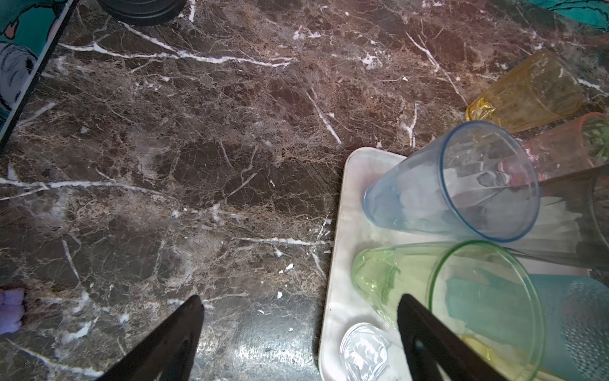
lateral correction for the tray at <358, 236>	Right
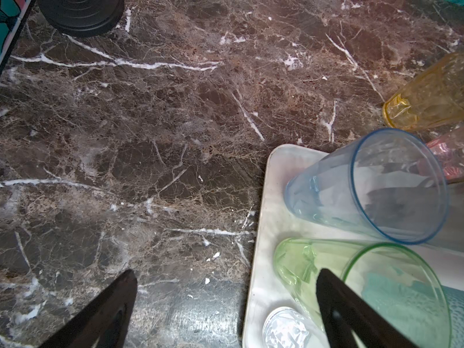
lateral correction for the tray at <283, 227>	Right
